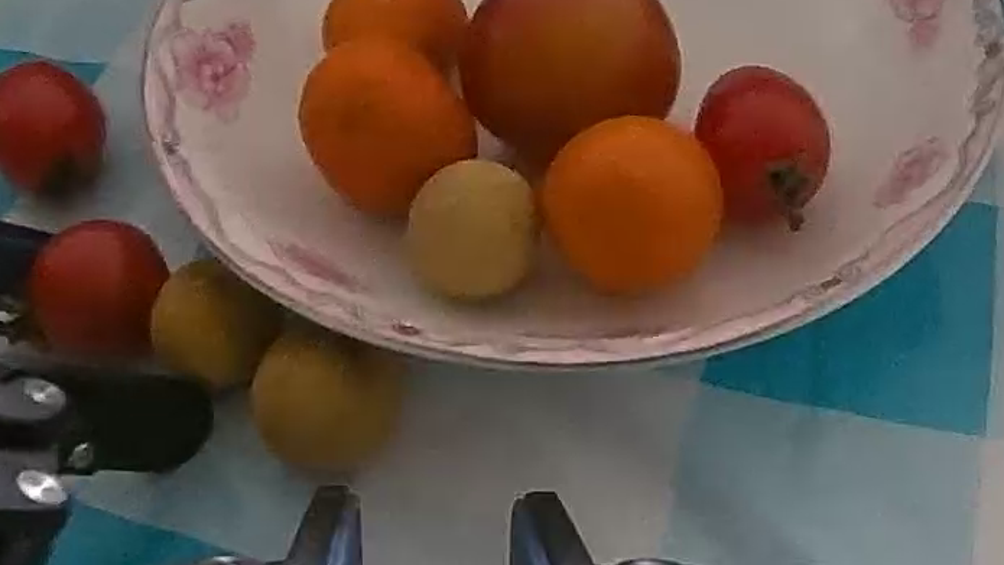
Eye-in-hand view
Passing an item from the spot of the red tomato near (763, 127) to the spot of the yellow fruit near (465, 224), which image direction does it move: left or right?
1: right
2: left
2: left

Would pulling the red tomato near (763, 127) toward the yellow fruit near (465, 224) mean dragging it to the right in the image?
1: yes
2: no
2: no

